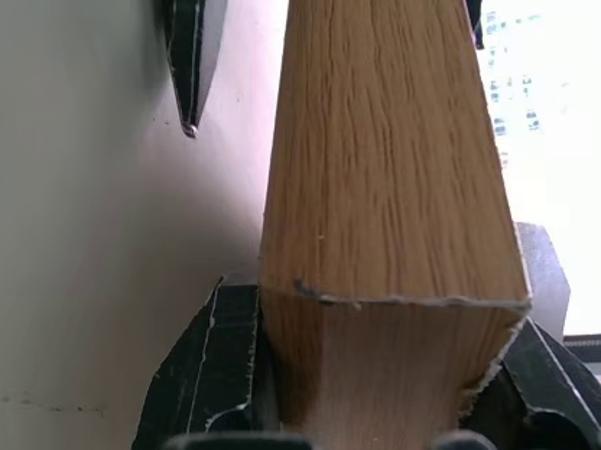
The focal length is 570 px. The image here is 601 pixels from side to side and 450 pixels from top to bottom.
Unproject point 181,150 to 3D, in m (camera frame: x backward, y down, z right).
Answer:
(-0.190, -0.024, -0.039)

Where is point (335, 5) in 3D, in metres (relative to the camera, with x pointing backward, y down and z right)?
(-0.098, -0.036, 0.006)

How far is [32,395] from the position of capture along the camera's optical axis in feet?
0.360

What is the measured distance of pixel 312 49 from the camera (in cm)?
9.1

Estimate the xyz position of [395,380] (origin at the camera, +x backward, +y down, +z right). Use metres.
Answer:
(-0.070, 0.020, 0.012)

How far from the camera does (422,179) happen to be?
0.241 feet

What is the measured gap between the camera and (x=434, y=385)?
0.071 meters

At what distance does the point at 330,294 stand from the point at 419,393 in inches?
0.82

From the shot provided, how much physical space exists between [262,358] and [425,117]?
0.132 ft

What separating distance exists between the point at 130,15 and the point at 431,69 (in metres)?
0.115

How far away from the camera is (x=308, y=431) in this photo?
0.078 m

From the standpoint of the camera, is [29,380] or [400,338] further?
[29,380]

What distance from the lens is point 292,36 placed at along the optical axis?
9.8cm

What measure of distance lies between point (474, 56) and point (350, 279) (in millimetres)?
46

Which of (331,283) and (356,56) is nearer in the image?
(331,283)

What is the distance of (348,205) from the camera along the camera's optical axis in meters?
0.071

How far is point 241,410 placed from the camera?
0.064 m

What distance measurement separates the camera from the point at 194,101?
0.171m
